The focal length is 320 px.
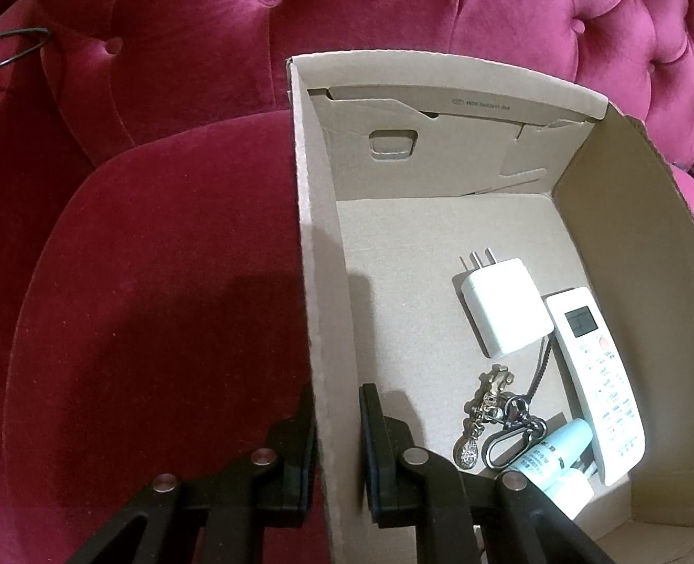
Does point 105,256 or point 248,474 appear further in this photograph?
point 105,256

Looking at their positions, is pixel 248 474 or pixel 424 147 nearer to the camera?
pixel 248 474

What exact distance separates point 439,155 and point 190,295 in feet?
0.630

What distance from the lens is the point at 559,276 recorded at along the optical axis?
20.7cm

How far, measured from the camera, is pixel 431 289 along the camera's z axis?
201 millimetres

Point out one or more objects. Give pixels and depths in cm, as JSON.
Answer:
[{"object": "white remote", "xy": [595, 378], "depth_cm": 15.2}, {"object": "small pale blue bottle", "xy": [551, 455], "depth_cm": 13.1}, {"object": "metal keychain", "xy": [490, 415], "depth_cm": 15.9}, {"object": "white charger", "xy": [504, 306], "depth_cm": 16.8}]

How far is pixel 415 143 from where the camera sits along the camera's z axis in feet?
0.627

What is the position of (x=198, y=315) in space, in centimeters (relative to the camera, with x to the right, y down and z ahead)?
(-9.6, 2.0, 19.3)

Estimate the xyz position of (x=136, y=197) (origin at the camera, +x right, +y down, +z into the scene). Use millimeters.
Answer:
(-200, -86, 256)

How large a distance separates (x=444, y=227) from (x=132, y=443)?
0.256 m

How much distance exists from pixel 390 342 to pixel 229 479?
13.3cm

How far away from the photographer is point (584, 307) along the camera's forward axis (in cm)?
18.0

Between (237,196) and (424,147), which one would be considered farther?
(237,196)

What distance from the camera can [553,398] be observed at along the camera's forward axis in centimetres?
16.6

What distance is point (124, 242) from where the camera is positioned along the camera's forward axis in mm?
228

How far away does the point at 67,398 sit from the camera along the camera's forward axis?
16.0 cm

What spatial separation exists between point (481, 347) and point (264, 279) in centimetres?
14.4

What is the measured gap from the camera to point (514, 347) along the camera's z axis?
0.159 m
